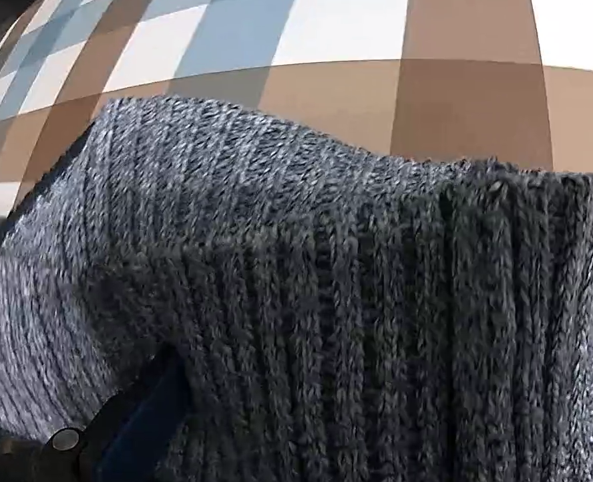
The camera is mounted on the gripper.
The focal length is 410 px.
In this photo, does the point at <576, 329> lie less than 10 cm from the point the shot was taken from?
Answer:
Yes.
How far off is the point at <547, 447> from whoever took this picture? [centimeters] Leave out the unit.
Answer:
5.9
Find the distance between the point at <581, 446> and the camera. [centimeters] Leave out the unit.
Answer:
5.7
